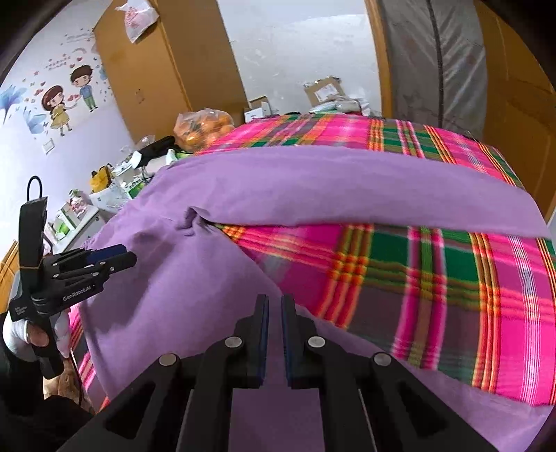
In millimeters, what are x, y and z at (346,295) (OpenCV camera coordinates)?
(55, 40, 157)

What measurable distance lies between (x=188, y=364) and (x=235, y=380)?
2.0 centimetres

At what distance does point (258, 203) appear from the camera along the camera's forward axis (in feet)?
0.83

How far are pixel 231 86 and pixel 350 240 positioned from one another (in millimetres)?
1500

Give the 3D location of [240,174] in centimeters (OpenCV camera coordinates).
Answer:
(-5.5, -11.1, 32.3)

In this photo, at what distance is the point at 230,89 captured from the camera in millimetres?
1154

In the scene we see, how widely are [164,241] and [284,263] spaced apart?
0.17 m

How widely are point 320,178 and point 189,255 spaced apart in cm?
18.7

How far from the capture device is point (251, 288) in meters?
0.17

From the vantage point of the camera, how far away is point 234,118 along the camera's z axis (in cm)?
127.9

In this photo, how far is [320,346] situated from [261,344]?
0.02 m

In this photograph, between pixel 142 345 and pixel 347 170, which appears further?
pixel 347 170

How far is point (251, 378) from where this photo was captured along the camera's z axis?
0.06m

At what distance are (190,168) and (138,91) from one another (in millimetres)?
1245

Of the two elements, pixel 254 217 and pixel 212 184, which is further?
pixel 212 184

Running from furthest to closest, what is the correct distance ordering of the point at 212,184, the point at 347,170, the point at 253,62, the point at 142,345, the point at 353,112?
the point at 253,62 → the point at 353,112 → the point at 212,184 → the point at 347,170 → the point at 142,345

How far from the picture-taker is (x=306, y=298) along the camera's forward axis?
16.4cm

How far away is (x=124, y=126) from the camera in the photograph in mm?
1222

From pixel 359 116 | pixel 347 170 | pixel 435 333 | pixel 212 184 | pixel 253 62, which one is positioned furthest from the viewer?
pixel 253 62

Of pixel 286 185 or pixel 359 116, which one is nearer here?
pixel 286 185

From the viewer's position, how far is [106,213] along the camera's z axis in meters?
1.03

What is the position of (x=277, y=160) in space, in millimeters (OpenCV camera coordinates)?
(3, -134, 324)

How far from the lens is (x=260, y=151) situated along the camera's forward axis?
35.9cm
